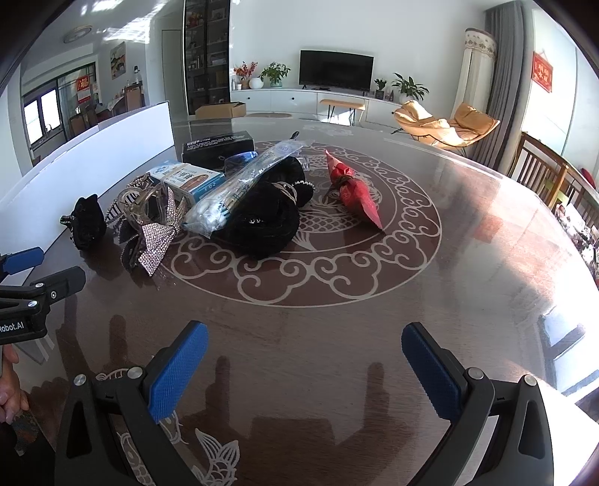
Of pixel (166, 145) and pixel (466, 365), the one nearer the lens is pixel (466, 365).
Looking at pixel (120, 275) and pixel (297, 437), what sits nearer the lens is pixel (297, 437).
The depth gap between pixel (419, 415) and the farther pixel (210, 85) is 229.9 cm.
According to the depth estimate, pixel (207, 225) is 14.8 cm from the camera.
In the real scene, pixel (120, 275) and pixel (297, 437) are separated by 18.9 cm, point to point.
